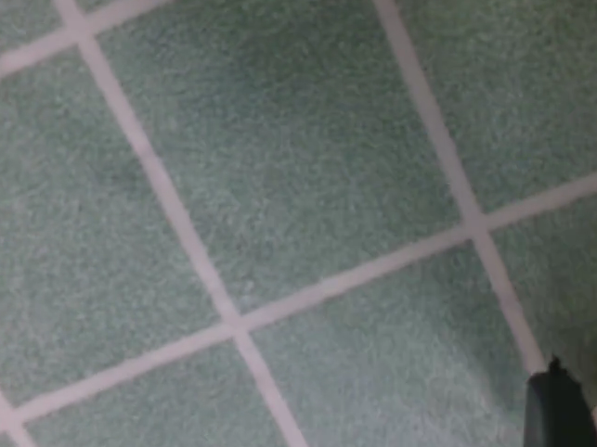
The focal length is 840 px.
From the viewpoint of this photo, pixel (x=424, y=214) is 0.13 metres away.
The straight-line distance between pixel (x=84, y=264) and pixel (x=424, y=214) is 0.05 metres.
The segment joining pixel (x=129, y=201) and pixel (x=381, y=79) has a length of 0.04 metres.
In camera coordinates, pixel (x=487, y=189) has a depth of 0.12 metres.
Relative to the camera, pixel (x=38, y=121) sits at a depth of 0.13 metres.
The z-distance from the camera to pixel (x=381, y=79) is 0.12 metres.
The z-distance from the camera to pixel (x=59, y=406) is 0.14 metres.
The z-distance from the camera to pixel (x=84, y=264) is 0.13 metres.
